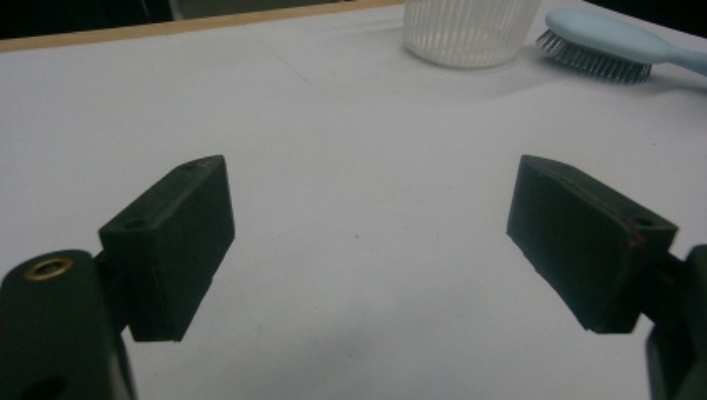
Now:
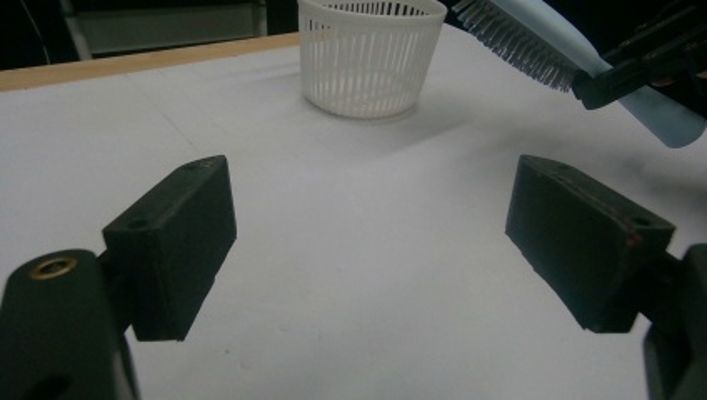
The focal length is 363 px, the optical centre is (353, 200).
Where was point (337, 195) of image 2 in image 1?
[442, 129]
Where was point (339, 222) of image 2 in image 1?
[446, 150]
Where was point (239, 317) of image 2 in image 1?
[363, 212]
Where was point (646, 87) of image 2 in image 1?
out of view
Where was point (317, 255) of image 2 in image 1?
[428, 174]
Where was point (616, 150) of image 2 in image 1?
out of view
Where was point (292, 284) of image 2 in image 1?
[407, 193]
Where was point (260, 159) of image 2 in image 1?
[369, 96]
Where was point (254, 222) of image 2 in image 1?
[368, 144]
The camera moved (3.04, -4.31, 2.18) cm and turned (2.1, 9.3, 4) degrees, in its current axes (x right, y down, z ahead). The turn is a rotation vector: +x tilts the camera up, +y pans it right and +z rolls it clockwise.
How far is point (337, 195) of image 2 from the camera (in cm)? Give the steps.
Same point in image 1: (442, 129)
Lens distortion: small
Corrected for the turn = (442, 129) rotated by (-2.1, -9.3, -4) degrees = (377, 140)
Disparity in y = 140 - 195 = -55 px
Pixels from centre = 140 - 200 = -60 px
Depth = (focal length * move down - pixels from centre * move ahead) / disparity = (363 * (-4.31) - (-60) * 2.18) / (-55) = (-1564.53 - (-130.8)) / (-55) = -1433.73 / (-55) = 26.1 cm
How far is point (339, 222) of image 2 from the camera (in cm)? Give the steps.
Same point in image 1: (446, 150)
Lens distortion: small
Corrected for the turn = (446, 150) rotated by (-2.1, -9.3, -4) degrees = (382, 161)
Disparity in y = 161 - 222 = -61 px
Pixels from centre = 161 - 200 = -39 px
Depth = (focal length * move down - pixels from centre * move ahead) / disparity = (363 * (-4.31) - (-39) * 2.18) / (-61) = (-1564.53 - (-85.02)) / (-61) = -1479.51 / (-61) = 24.3 cm
